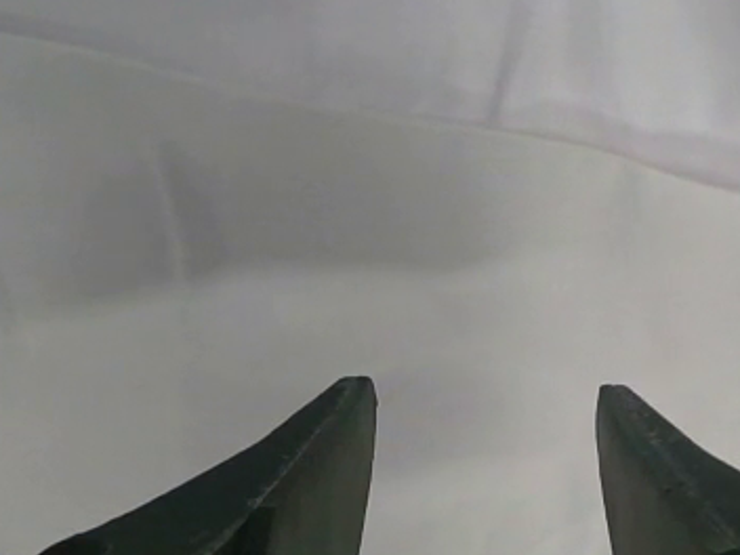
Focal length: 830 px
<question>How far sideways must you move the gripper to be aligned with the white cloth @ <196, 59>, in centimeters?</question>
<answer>5.9 centimeters to the left</answer>
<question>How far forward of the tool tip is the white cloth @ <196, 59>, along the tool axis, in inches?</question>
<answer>2.5 inches</answer>
